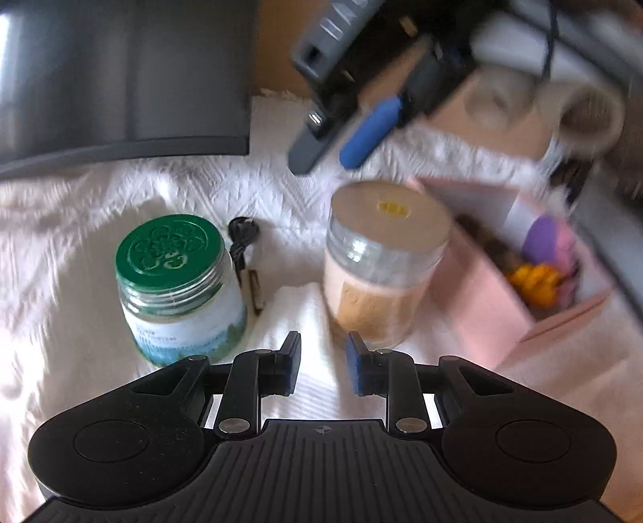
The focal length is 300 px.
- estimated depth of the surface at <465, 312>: 22 cm
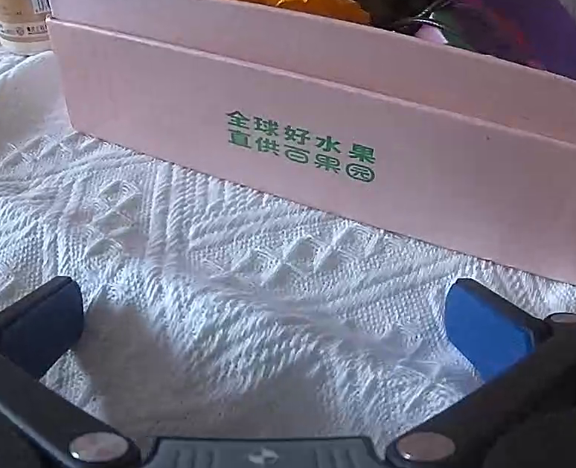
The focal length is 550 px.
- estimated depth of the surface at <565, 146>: 13 cm
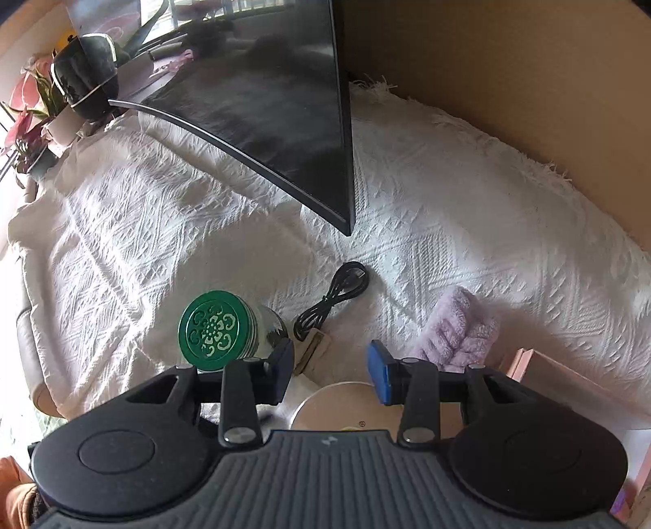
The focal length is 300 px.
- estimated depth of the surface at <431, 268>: 26 cm
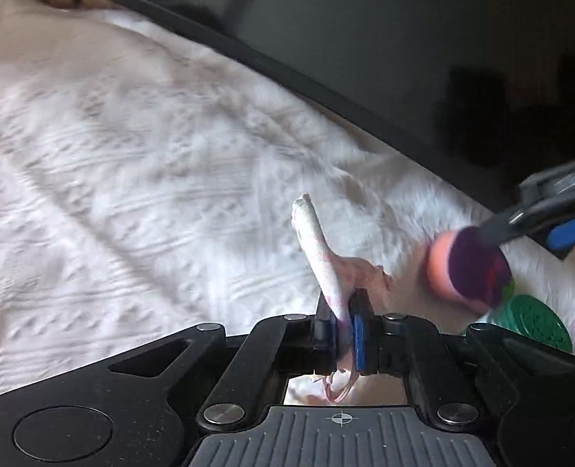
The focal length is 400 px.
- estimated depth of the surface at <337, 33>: 33 cm
